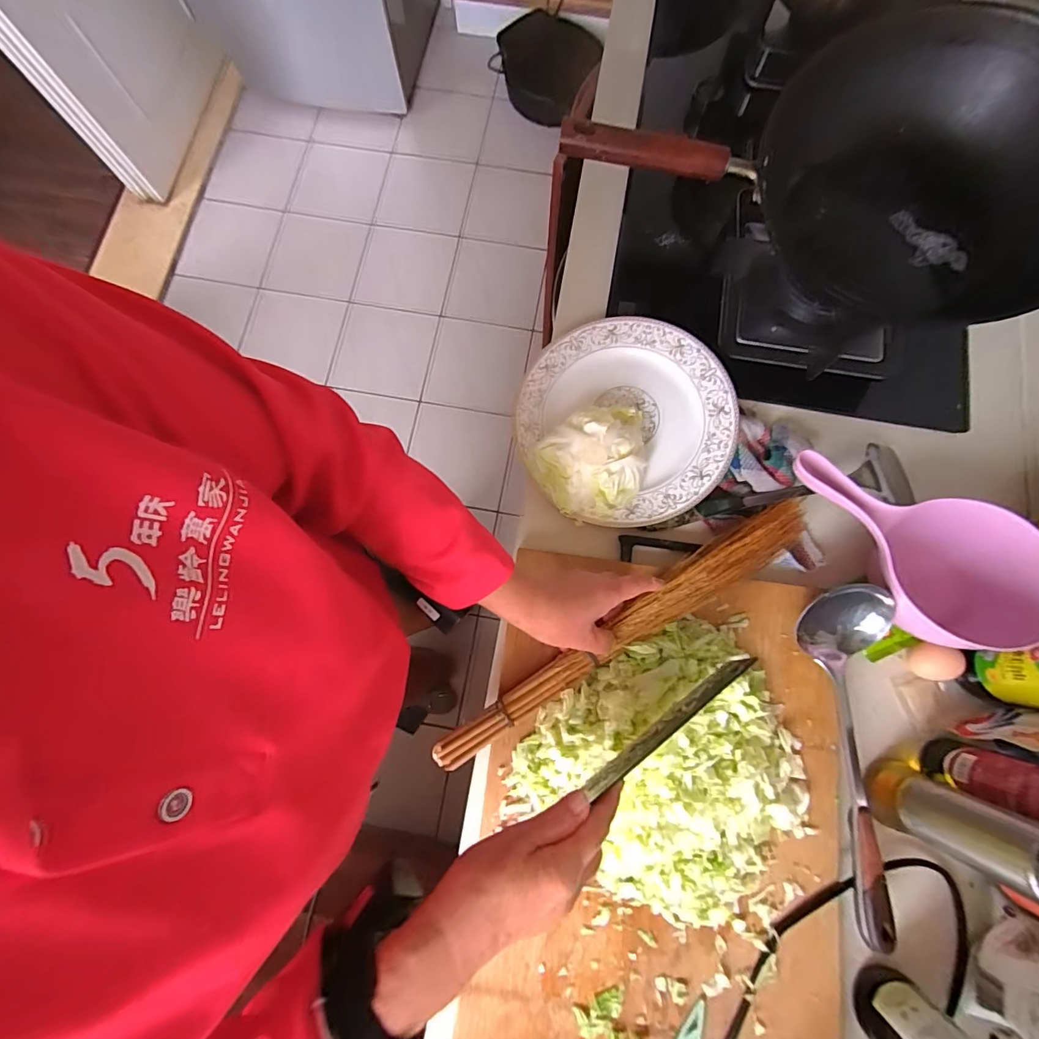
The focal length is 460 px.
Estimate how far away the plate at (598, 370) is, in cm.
54.0
